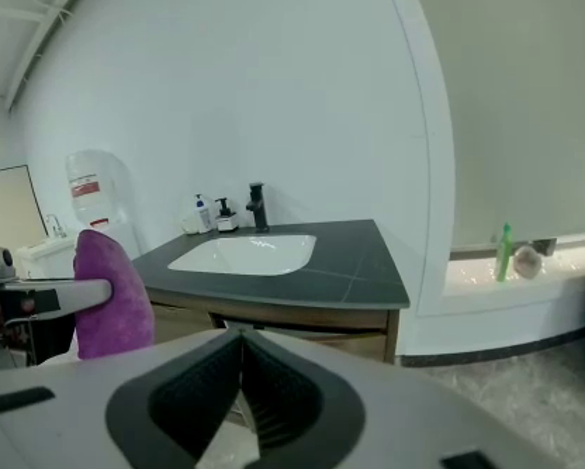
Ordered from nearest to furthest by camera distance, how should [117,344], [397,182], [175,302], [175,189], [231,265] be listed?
[117,344]
[175,302]
[397,182]
[231,265]
[175,189]

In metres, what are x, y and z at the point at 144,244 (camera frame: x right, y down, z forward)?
(-0.891, 0.069, 1.079)

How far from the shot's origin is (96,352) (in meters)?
0.14

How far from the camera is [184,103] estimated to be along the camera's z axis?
2.476 ft

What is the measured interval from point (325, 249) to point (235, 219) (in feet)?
1.49

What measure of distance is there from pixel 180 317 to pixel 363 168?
29.36 inches

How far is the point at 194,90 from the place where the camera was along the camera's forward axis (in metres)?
0.73

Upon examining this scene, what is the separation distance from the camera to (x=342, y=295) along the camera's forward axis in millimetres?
377

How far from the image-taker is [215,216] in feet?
2.89

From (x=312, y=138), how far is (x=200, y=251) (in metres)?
0.59

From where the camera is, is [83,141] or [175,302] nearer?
[175,302]

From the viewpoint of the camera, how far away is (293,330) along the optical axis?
42.5 centimetres

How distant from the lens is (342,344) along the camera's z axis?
0.39 metres

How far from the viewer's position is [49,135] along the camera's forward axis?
99.9 centimetres

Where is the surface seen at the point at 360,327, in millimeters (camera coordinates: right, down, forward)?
(130, 170, 383)

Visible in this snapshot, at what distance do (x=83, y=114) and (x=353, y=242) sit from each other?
5.845ft

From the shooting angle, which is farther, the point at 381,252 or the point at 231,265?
the point at 231,265

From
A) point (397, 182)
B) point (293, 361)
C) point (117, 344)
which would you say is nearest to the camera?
point (293, 361)

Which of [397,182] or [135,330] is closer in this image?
[135,330]

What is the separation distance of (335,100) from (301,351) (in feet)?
2.58

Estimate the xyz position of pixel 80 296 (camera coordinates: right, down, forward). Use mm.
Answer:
(-183, 59, 125)

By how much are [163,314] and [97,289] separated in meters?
0.44

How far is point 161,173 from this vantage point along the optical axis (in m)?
0.89
